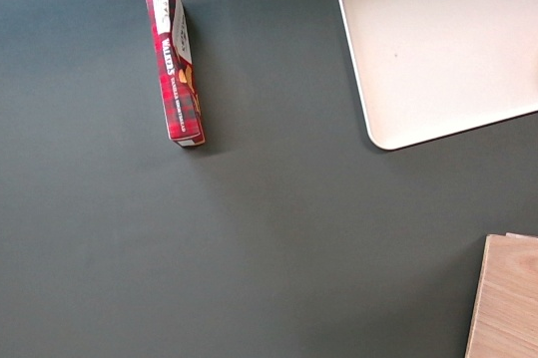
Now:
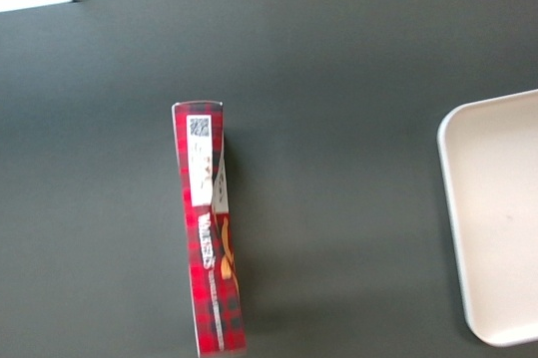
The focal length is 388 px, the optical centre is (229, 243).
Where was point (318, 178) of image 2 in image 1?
[254, 34]
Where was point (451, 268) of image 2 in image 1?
[354, 95]
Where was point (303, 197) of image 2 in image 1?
[244, 49]
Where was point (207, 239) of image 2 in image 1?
[168, 56]
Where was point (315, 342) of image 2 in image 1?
[259, 155]
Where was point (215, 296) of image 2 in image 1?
[176, 95]
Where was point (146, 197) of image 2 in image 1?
[134, 57]
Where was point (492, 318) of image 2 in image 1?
[385, 129]
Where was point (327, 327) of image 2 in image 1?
[267, 143]
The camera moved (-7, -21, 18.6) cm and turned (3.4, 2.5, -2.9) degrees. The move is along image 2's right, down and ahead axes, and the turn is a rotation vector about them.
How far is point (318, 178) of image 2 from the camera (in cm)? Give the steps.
Same point in image 1: (254, 34)
Lens distortion: small
With the camera's turn undone = (254, 34) rotated by (-3.4, -2.5, 2.9) degrees = (246, 64)
Disparity in y = 64 - 178 = -114 px
Pixels from centre = 64 - 243 = -179 px
Depth = (focal length × move down - pixels from centre × move ahead) / disparity = (388 × (-21) - (-179) × 18.6) / (-114) = (-8148 - (-3329.4)) / (-114) = -4818.6 / (-114) = 42.3 cm
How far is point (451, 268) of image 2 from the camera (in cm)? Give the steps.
Same point in image 1: (354, 95)
Lens distortion: small
With the camera's turn undone = (354, 95) rotated by (-3.4, -2.5, 2.9) degrees = (340, 128)
Disparity in y = 128 - 268 = -140 px
Pixels from centre = 128 - 243 = -115 px
Depth = (focal length × move down - pixels from centre × move ahead) / disparity = (388 × (-21) - (-115) × 18.6) / (-140) = (-8148 - (-2139)) / (-140) = -6009 / (-140) = 42.9 cm
